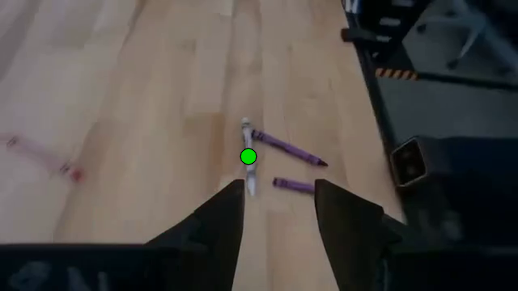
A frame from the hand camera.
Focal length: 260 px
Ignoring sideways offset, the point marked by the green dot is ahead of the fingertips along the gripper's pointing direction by 169 millimetres.
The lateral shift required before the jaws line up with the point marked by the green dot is 24 millimetres to the left.
